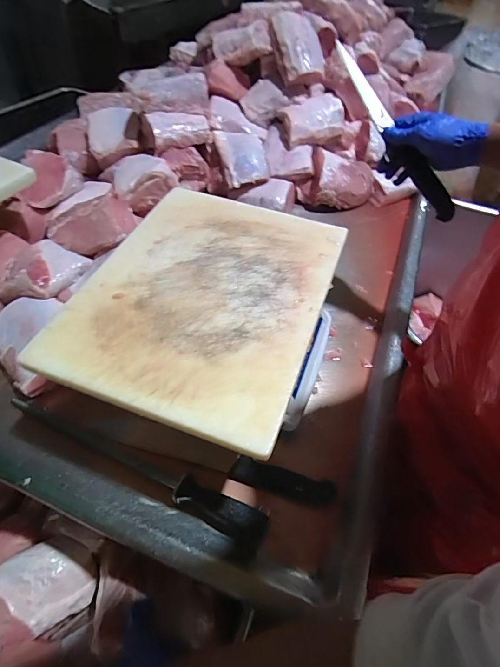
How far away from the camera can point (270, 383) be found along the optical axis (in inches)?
15.69

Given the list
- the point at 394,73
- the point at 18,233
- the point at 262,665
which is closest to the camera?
the point at 262,665

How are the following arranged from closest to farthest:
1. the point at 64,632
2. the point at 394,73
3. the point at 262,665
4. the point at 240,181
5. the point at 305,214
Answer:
1. the point at 262,665
2. the point at 64,632
3. the point at 240,181
4. the point at 305,214
5. the point at 394,73

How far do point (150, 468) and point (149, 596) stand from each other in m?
0.187

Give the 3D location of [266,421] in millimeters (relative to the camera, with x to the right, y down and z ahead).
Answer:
(17, 89, 372)

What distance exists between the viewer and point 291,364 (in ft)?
1.358

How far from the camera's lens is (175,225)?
55.9 cm

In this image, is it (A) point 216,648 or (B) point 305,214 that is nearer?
(A) point 216,648

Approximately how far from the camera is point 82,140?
3.234 feet

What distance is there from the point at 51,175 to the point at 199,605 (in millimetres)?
828

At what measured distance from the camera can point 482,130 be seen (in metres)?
0.462

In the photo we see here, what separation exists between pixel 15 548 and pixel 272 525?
427 mm

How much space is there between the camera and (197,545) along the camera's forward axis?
447mm

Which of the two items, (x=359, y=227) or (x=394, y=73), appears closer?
(x=359, y=227)

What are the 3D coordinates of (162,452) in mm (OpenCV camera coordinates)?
(-125, 171, 531)

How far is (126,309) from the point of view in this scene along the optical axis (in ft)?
1.501

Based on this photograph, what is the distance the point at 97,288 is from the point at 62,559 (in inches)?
16.45

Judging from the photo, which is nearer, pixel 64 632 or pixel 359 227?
pixel 64 632

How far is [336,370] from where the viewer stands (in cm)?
62.4

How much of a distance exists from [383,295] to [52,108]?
76.51 inches

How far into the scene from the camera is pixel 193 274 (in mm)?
500

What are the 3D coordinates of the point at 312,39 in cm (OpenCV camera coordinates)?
(14.5, -68.2, 82.8)

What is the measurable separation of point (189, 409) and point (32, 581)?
1.295 ft
